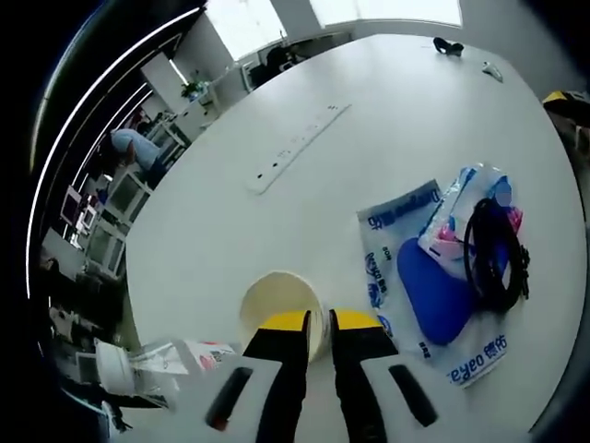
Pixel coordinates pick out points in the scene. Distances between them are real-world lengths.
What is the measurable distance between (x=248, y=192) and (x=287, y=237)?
0.433 feet

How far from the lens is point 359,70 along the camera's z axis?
1.584 ft

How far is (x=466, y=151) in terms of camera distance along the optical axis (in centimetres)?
21.7

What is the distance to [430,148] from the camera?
243 mm

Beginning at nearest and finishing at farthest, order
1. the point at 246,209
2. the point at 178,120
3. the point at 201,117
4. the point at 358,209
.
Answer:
1. the point at 358,209
2. the point at 246,209
3. the point at 178,120
4. the point at 201,117

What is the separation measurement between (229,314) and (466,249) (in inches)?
10.71

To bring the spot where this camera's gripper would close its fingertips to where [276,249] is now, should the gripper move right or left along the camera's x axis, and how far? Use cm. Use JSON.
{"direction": "left", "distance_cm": 4.6}

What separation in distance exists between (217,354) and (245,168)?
34.2 centimetres

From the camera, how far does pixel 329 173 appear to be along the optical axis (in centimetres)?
27.9

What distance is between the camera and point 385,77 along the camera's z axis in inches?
16.13

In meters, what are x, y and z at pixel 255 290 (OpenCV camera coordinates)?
(-0.043, 0.046, 0.134)

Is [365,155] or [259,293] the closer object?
[259,293]

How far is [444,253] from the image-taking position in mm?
147

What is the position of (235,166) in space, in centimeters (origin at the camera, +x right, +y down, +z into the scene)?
(-17.1, -13.3, 38.8)

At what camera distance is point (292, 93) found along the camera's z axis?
0.52 m

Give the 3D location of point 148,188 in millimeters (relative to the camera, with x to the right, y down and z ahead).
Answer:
(-1829, -427, 1555)

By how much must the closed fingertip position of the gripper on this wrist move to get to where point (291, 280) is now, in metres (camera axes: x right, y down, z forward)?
(-0.012, -0.015, 0.003)

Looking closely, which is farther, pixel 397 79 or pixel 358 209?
pixel 397 79

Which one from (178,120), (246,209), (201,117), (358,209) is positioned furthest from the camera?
(201,117)

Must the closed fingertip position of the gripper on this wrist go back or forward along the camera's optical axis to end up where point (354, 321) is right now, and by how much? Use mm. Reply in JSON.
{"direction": "back", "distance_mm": 36}

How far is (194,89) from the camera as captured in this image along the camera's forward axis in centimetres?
199.7

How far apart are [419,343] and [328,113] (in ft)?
1.40

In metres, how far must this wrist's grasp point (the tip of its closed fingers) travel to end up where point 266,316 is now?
0.03

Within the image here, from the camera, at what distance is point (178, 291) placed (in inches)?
10.80

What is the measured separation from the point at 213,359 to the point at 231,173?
0.36 metres

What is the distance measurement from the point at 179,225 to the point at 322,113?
0.41 metres

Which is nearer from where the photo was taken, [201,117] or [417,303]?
[417,303]
